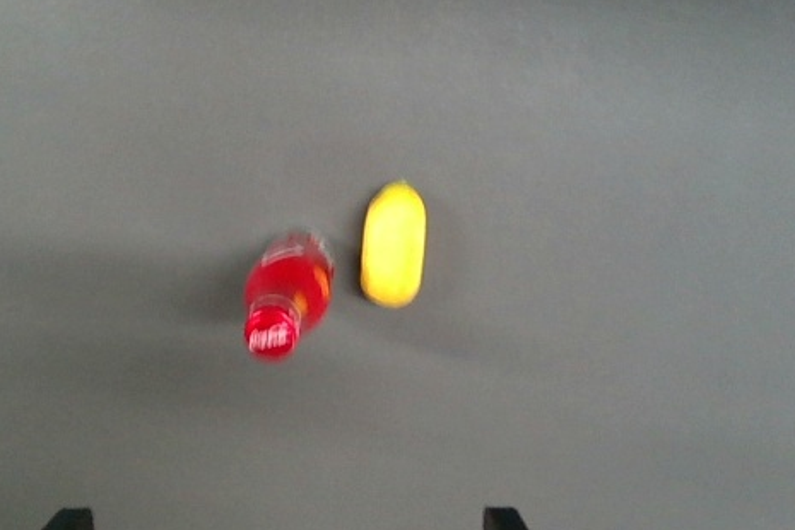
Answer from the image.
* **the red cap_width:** 2.6 centimetres
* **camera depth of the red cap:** 32.9 centimetres
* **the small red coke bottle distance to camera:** 36.1 centimetres
